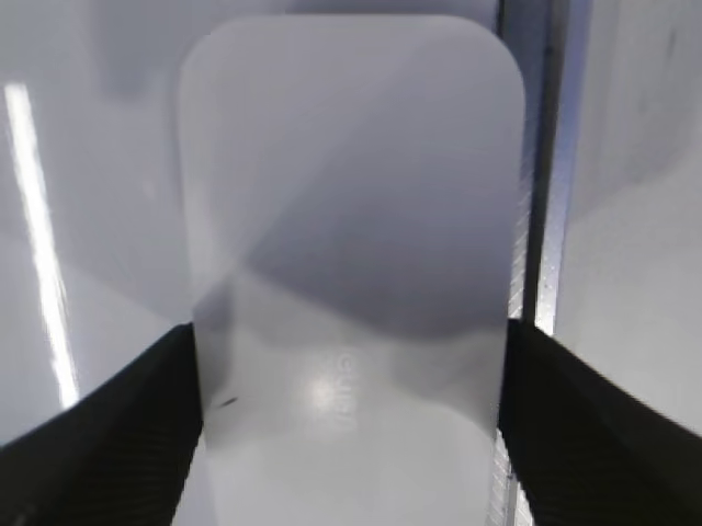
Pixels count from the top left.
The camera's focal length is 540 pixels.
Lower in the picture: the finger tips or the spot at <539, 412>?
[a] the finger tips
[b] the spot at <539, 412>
b
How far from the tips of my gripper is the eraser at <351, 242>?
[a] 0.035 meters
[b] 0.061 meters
a
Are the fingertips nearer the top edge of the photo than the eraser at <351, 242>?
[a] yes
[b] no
b
